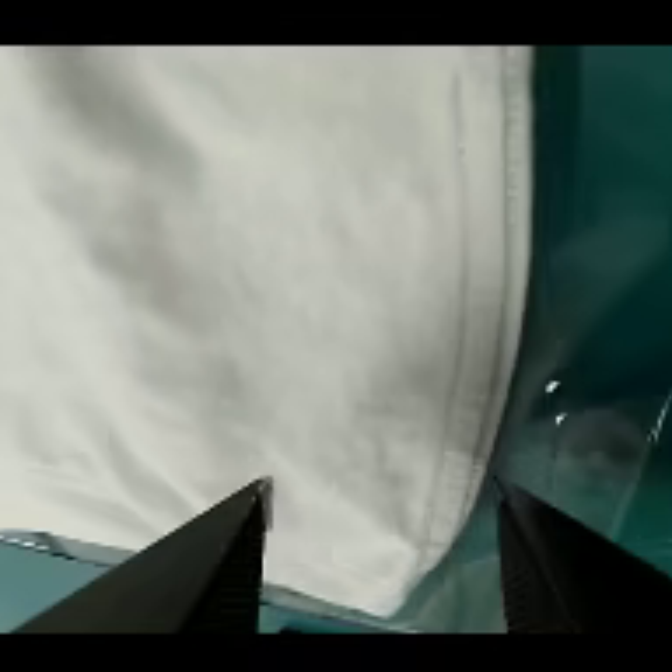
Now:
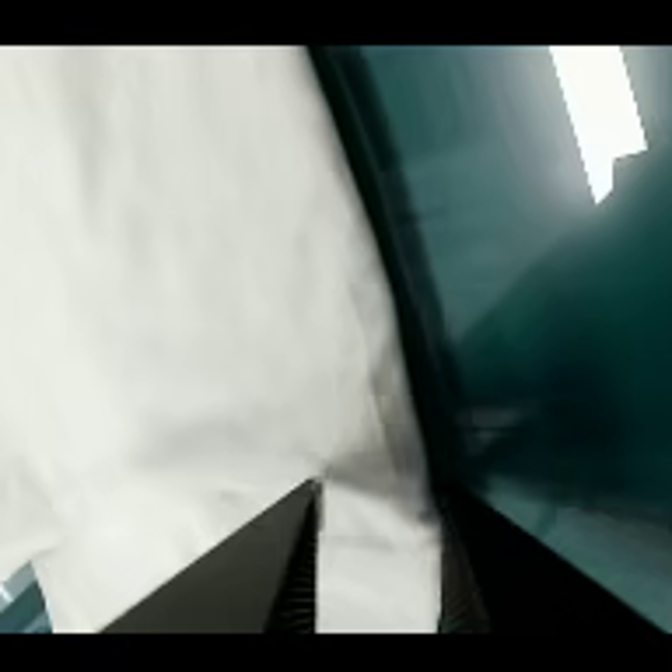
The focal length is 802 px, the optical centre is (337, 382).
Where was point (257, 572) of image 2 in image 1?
on the gripper
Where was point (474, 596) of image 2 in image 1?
on the gripper
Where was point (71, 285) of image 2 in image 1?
out of view
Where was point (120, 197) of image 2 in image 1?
out of view
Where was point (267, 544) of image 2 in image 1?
on the gripper
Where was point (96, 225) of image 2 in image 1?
out of view
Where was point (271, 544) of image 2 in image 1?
on the gripper
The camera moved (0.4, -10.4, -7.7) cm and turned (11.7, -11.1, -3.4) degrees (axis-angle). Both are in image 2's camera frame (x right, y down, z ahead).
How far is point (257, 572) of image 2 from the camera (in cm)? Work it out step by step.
In image 1: it moves with the camera, so can't triangulate
Depth by eye ≈ 12.2 cm
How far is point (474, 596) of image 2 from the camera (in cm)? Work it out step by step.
In image 1: it moves with the camera, so can't triangulate
Depth by eye ≈ 12.6 cm
